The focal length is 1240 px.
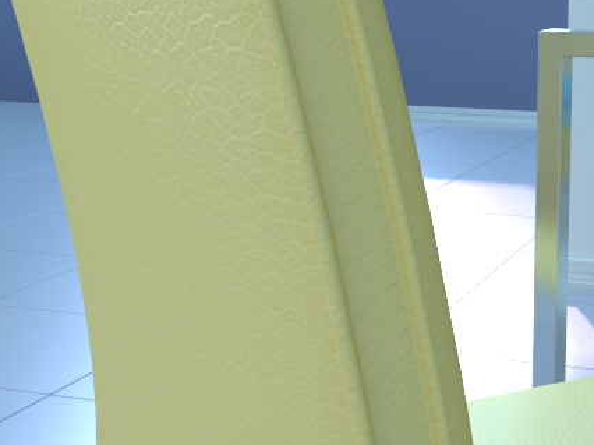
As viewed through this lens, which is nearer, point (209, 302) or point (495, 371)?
point (209, 302)

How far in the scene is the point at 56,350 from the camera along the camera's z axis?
198cm

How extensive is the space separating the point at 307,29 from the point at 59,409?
1.59 metres

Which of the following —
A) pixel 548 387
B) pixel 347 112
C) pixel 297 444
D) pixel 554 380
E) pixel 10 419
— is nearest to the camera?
pixel 347 112

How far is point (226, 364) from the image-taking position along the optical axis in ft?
0.83

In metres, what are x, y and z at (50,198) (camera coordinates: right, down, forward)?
(-0.61, -0.06, 3.22)

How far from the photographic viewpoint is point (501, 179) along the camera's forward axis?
3412 millimetres

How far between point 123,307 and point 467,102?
4.29m

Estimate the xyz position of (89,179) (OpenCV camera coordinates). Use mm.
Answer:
(-52, -11, 323)

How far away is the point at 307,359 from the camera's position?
0.72 ft

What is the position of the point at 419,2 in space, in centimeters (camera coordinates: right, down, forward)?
(45, -82, 455)

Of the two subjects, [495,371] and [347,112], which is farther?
[495,371]

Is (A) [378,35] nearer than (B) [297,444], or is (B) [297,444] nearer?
(A) [378,35]

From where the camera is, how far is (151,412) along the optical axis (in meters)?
0.32

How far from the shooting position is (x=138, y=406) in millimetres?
337

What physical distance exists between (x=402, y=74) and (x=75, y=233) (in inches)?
169

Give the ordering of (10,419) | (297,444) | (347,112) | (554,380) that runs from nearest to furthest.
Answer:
(347,112) → (297,444) → (554,380) → (10,419)

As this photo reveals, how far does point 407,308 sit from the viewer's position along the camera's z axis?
0.21m

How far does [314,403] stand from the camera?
0.22 m

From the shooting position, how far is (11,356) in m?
1.96

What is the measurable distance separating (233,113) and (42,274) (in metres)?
2.30

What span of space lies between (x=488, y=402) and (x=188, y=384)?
36cm

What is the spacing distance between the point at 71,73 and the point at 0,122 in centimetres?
456
